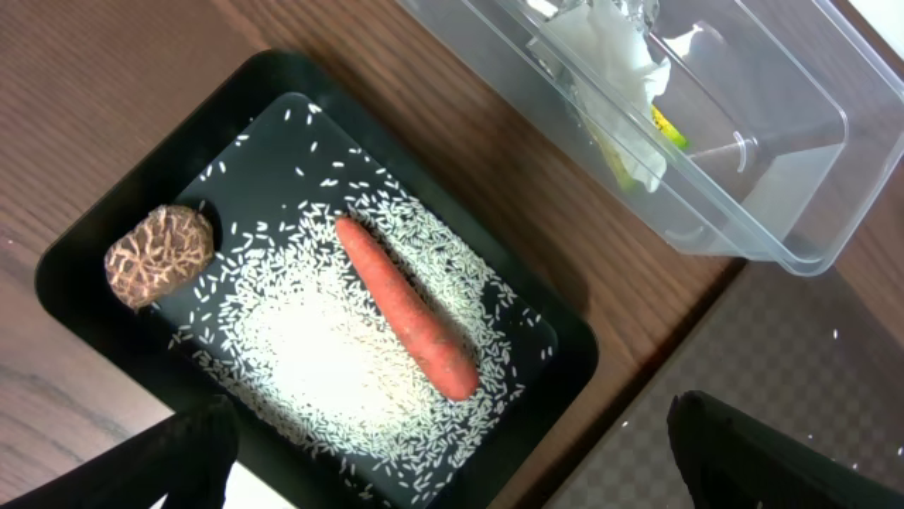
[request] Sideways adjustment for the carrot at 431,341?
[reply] 0.013 m left
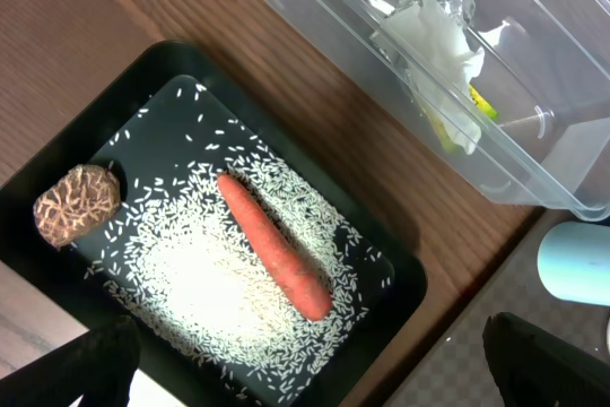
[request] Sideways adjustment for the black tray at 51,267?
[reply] 0.190 m left
